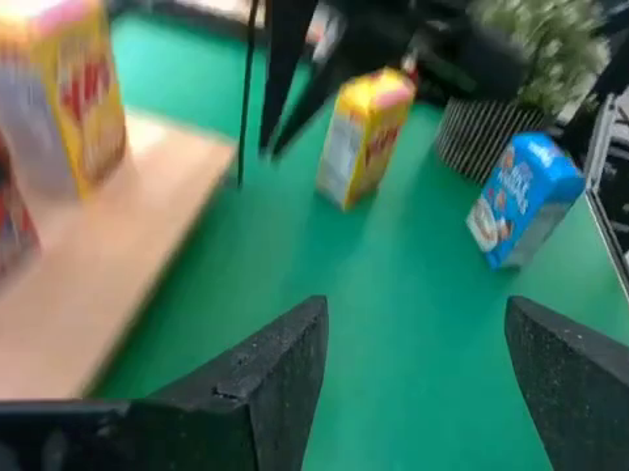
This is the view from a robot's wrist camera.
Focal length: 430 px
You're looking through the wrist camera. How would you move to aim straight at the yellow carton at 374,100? 1.6 cm to the left, 4.4 cm up.
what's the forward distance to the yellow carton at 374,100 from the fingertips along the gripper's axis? 29.9 cm.
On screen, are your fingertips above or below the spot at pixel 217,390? Above.
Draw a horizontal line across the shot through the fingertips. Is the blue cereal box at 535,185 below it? No.
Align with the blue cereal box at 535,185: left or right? Right.
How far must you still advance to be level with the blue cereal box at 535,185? 28.5 cm.
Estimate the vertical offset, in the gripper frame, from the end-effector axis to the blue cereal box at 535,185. 3.0 cm down.
